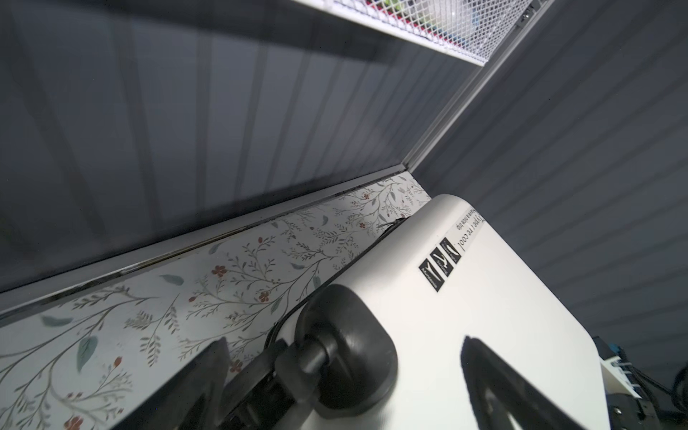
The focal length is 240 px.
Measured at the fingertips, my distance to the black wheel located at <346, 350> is 3.1 inches.
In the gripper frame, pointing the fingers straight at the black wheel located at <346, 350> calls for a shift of 0.1 inches right and 2.5 inches down.
